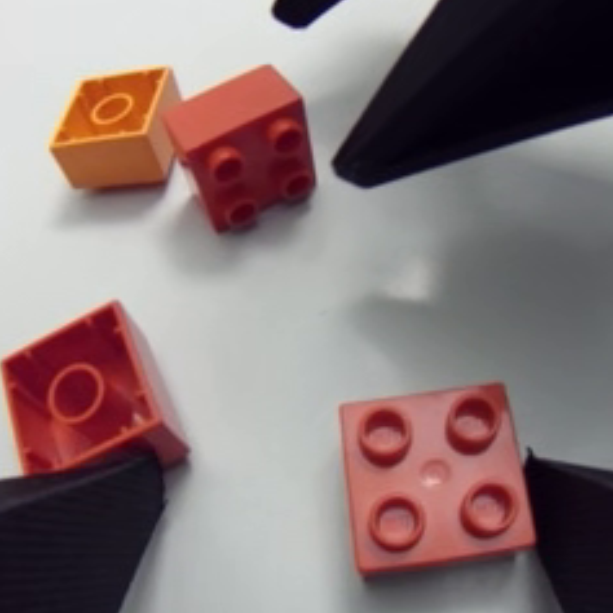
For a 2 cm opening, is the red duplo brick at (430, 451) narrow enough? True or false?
False.
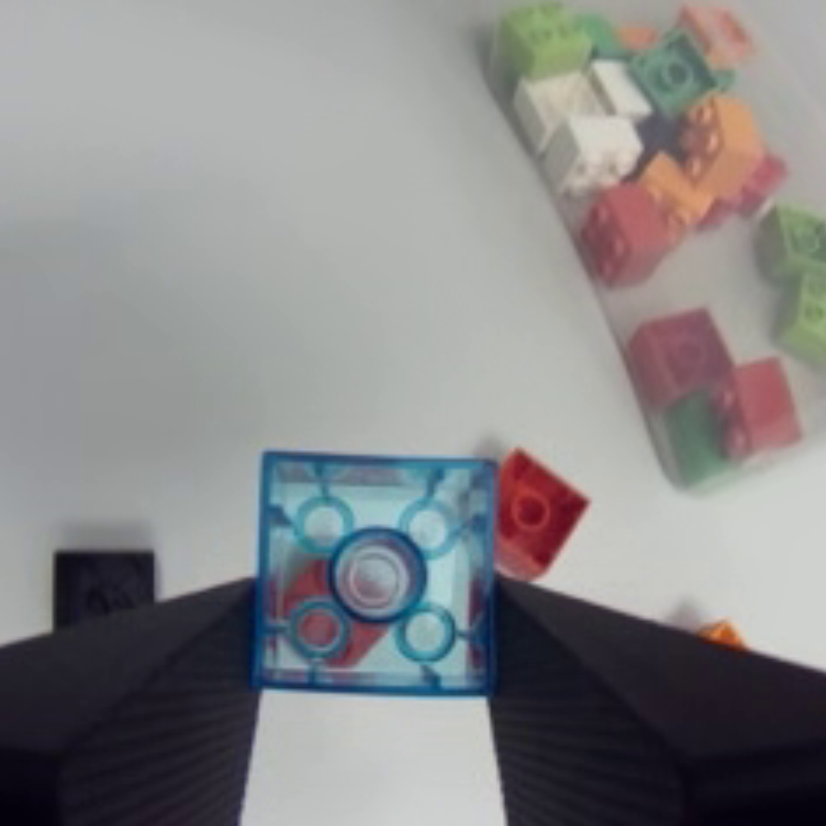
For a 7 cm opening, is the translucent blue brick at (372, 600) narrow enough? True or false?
True.
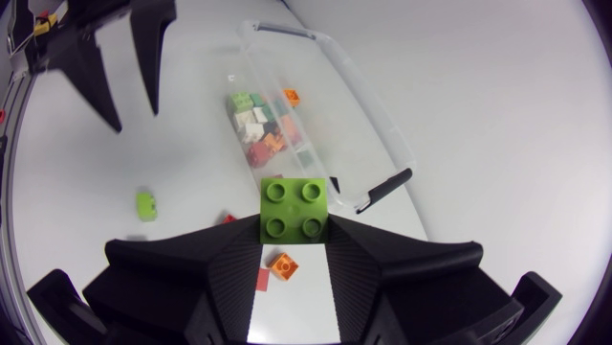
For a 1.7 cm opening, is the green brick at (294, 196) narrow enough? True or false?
False.
